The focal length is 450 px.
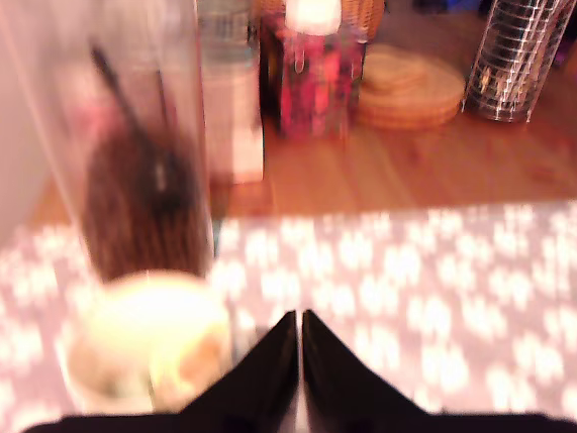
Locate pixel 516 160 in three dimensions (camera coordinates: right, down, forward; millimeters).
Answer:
(261, -64, 531)

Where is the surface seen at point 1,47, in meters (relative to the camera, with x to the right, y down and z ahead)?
(-0.394, -0.232, 0.625)

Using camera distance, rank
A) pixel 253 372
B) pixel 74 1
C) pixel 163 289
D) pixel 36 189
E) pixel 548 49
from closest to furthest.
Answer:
pixel 253 372 < pixel 74 1 < pixel 163 289 < pixel 548 49 < pixel 36 189

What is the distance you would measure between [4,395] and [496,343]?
325 mm

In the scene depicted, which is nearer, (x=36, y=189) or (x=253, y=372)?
(x=253, y=372)

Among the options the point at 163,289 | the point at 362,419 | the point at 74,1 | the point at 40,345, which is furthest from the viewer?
the point at 40,345

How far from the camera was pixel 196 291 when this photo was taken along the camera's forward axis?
0.25 meters

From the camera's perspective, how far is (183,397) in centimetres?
20.8

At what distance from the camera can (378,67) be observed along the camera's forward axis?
24.36 inches

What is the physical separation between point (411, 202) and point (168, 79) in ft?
0.94

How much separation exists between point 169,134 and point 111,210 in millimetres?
67

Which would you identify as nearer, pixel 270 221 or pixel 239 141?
pixel 270 221

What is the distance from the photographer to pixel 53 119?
0.26 metres

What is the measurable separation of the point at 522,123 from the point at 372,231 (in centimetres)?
32.7

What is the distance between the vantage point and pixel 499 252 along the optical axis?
401 millimetres

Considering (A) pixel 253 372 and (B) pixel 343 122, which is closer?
(A) pixel 253 372

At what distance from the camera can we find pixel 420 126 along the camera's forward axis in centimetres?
59.2

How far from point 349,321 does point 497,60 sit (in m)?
0.43

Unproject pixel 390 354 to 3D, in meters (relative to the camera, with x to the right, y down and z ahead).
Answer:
(0.069, 0.094, 0.310)

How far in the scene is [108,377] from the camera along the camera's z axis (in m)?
0.26

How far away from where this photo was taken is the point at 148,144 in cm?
27.8

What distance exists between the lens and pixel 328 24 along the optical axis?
1.630 feet

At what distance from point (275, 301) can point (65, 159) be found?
0.17 metres
